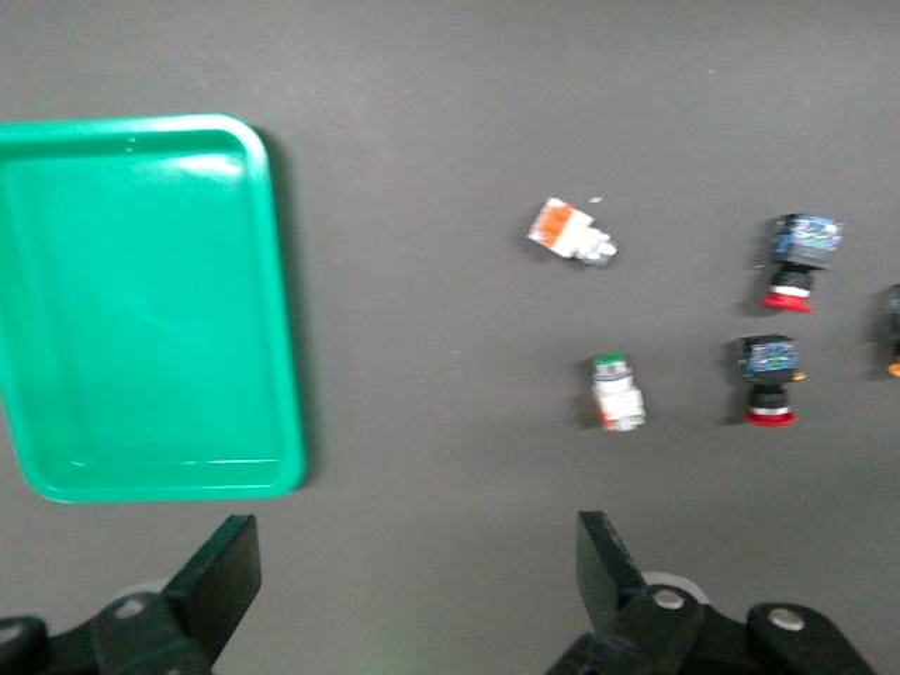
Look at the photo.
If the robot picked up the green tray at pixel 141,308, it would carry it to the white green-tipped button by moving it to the right in the frame.
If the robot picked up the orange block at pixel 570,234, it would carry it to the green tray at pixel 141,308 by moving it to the left in the frame.
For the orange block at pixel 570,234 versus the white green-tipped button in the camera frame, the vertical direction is up.
